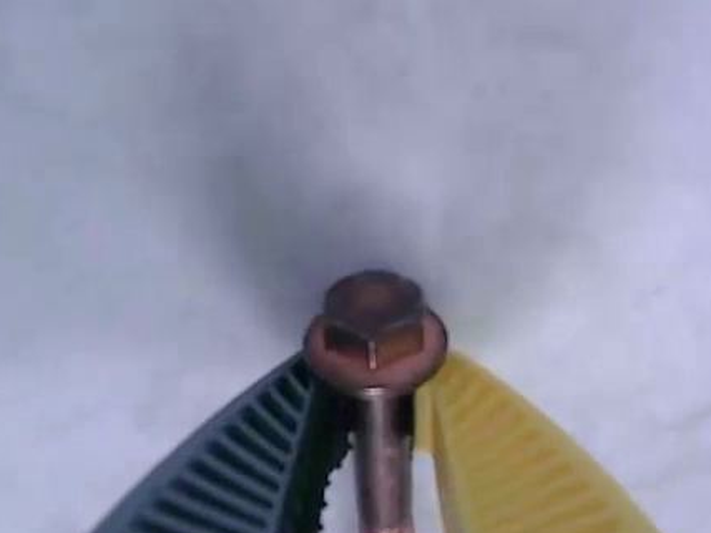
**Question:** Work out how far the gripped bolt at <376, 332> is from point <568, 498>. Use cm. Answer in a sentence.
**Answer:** Taking depth into account, the gripped bolt at <376, 332> and point <568, 498> are 3.3 cm apart.

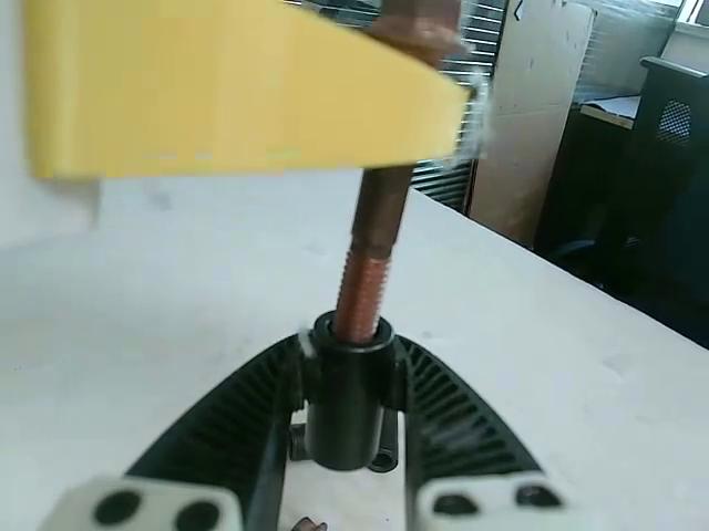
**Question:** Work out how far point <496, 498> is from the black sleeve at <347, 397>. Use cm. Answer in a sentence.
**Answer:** Taking depth into account, point <496, 498> and the black sleeve at <347, 397> are 5.6 cm apart.

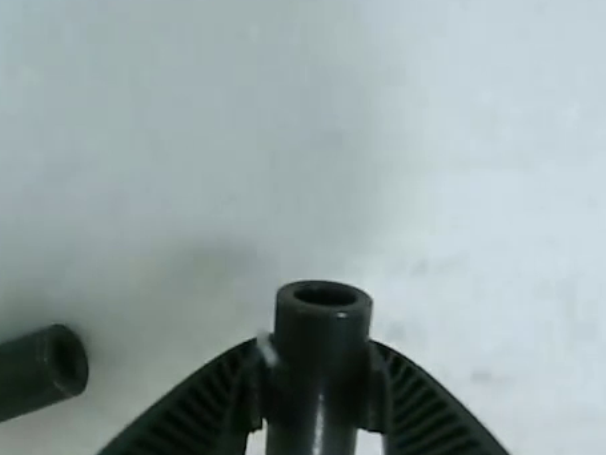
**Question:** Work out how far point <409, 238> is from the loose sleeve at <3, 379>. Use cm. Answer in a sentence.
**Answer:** Taking depth into account, point <409, 238> and the loose sleeve at <3, 379> are 9.1 cm apart.

